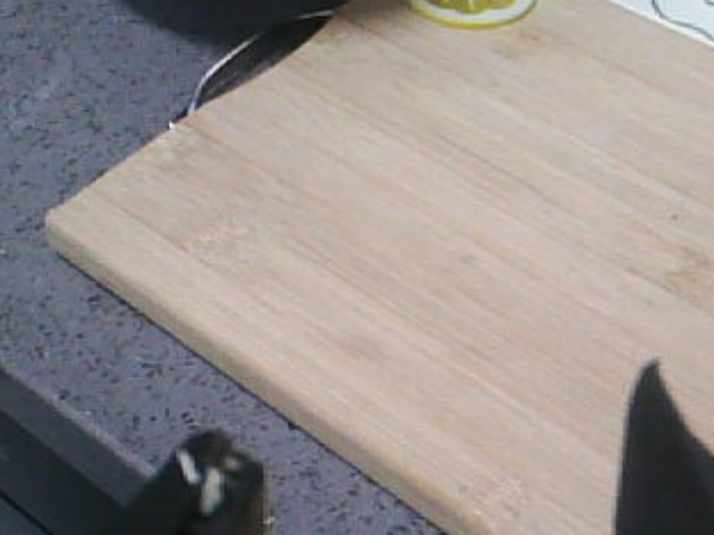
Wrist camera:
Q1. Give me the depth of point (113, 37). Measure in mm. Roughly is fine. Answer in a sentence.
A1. Point (113, 37) has a depth from the camera of 482 mm.

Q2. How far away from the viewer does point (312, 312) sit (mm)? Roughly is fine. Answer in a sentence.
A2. Measured from the camera, point (312, 312) is 366 mm away.

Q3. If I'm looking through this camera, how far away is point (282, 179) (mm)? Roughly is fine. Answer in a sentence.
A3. Point (282, 179) lies at roughly 403 mm from the camera.

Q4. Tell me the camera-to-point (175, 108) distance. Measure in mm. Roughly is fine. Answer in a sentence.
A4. Relative to the camera, point (175, 108) sits at a depth of 453 mm.

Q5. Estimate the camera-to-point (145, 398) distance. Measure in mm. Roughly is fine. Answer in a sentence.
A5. Looking through the camera, point (145, 398) is about 363 mm away.

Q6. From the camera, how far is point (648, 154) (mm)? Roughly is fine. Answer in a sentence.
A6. The distance from the camera to point (648, 154) is 413 mm.

